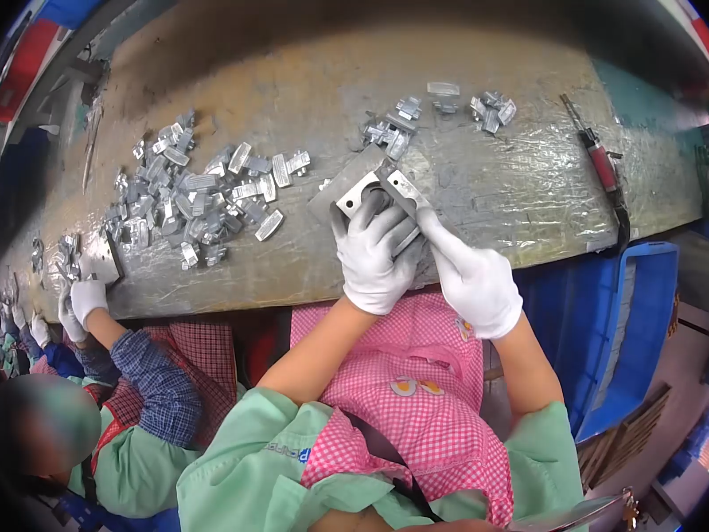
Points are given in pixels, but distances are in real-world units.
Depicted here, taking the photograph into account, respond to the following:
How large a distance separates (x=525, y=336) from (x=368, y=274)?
194 millimetres

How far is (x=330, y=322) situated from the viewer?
33.1 centimetres

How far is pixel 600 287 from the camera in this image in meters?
0.431

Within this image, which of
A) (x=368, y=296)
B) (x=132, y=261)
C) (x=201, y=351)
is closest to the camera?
(x=368, y=296)

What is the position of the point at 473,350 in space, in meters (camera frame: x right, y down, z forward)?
(0.198, 0.142, 0.408)

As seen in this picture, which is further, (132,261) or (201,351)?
(201,351)

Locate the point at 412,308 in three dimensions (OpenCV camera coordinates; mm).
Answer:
(97, 72, 448)

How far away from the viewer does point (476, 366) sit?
0.414m

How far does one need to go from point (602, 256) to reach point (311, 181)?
2.032 feet

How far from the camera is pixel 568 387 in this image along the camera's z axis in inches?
20.25

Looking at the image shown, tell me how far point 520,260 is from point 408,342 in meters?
0.217

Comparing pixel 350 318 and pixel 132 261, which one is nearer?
pixel 350 318

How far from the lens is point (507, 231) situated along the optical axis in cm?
34.5

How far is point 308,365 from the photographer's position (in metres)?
0.324

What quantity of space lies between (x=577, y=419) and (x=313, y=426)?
69.1 centimetres

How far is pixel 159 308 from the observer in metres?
0.406

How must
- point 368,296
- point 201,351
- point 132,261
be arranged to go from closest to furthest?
point 368,296, point 132,261, point 201,351

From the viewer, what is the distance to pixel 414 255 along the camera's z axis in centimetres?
29.6

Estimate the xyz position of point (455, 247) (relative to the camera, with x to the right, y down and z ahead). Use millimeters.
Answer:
(100, -18, 257)

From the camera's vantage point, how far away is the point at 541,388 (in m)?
0.264

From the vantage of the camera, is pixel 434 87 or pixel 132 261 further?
pixel 132 261

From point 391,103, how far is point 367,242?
0.688 feet

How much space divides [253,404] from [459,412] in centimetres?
23.6
